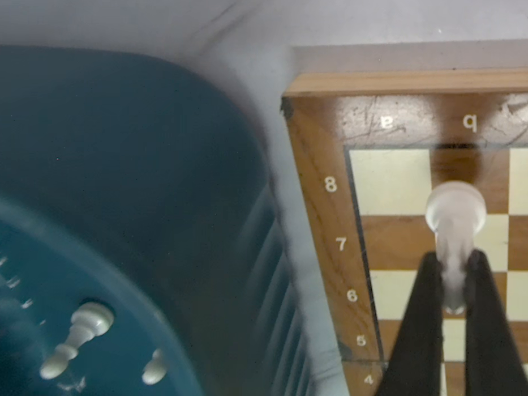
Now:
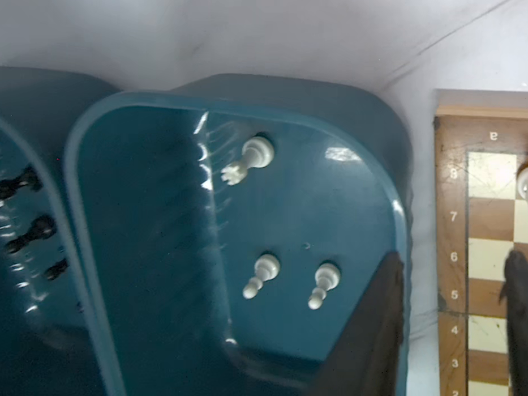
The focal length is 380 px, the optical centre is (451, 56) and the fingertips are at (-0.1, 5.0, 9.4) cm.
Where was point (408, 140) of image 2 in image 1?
[257, 133]
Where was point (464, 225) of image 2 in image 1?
[360, 255]
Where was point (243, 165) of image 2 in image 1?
out of view
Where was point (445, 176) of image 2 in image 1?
[316, 189]
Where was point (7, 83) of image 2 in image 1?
out of view
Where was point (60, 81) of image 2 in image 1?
out of view
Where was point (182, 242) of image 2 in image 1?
out of view
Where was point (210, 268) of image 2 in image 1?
[6, 329]
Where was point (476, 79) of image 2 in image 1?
[356, 25]
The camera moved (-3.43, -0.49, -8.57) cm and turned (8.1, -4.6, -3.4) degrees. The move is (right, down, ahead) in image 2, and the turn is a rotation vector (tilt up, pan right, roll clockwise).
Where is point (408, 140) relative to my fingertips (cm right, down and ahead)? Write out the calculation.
Same point in image 1: (257, 133)
Lens distortion: small
With the camera's turn undone = (257, 133) rotated by (-8.1, 4.6, 3.4) degrees = (282, 176)
Shift in x = 282 - 408 = -126 px
Pixels from centre = 282 - 451 = -169 px
Depth = (focal length × move right - pixels from centre × move ahead) / shift = (380 × (-3.43) - (-169) × (-8.57)) / (-126) = (-1303.4 - 1448.33) / (-126) = -2751.73 / (-126) = 21.8 cm
Right of the camera ≈ -2.4 cm
Down from the camera ≈ 4.5 cm
Offset = (right, down, depth) - fingertips = (-2.4, 4.5, 21.8) - (-0.1, 5.0, 9.4) = (-2.3, -0.5, 12.4) cm
Is that point where the fingertips would close? no
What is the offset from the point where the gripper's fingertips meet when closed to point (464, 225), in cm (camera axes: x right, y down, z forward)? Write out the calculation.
Same point in image 1: (360, 255)
Lens distortion: small
With the camera's turn undone = (360, 255) rotated by (-8.1, 4.6, 3.4) degrees = (371, 319)
Shift in y = 319 - 225 = 94 px
Pixels from centre = 319 - 56 = 263 px
Depth = (focal length × move down - pixels from centre × move ahead) / shift = (380 × (-0.49) - 263 × (-8.57)) / 94 = (-186.2 - (-2253.91)) / 94 = 2067.71 / 94 = 22.0 cm
Right of the camera ≈ 0.8 cm
Down from the camera ≈ 9.1 cm
Offset = (right, down, depth) - fingertips = (0.8, 9.1, 22.0) - (-0.1, 5.0, 9.4) = (0.9, 4.1, 12.6) cm
Is that point where the fingertips would close? no
